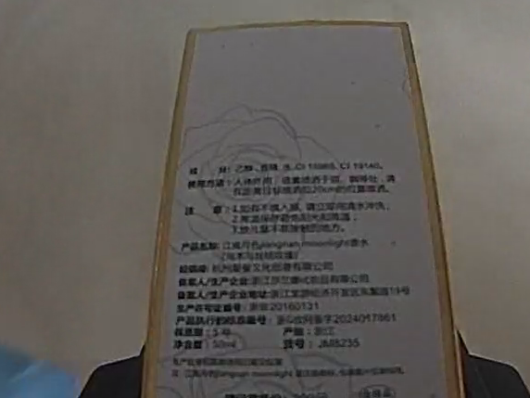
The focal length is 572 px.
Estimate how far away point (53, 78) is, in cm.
35.4
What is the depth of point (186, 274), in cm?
9.1
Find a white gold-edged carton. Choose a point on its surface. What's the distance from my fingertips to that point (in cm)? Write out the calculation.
Where the fingertips would meet: pixel (302, 352), depth: about 13.1 cm
White gold-edged carton: pixel (299, 272), depth: about 9.1 cm
Ahead = object depth - fingertip depth = 9.1 - 13.1 = -4.0 cm
Right of the fingertips: about 0.0 cm
Down from the fingertips: about -2.4 cm
Distance = sqrt(ahead^2 + right^2 + down^2) = sqrt((-4.0)^2 + 0.0^2 + (-2.4)^2) = 4.7 cm
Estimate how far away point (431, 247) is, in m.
0.09
